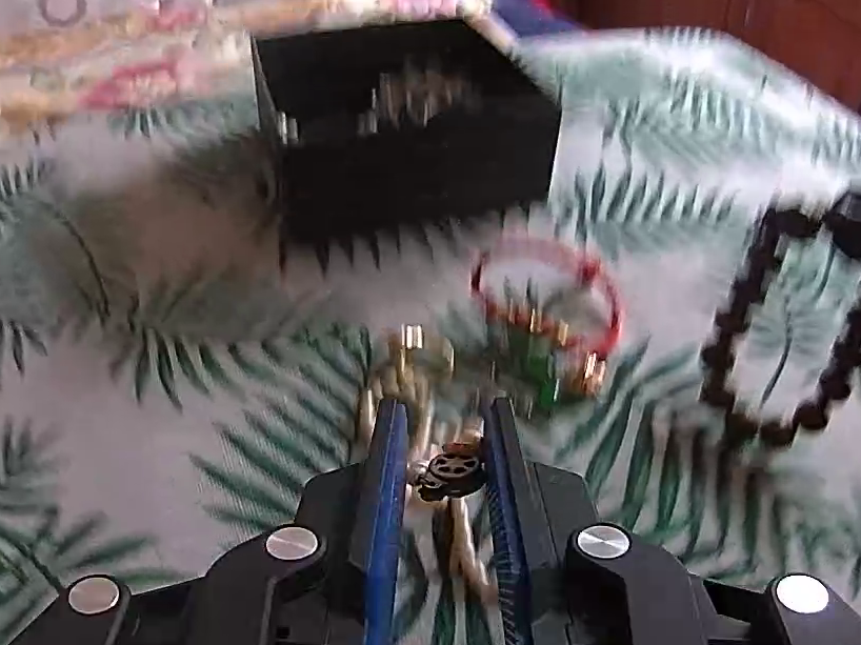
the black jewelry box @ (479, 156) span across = 12.6 cm
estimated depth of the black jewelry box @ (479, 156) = 28.5 cm
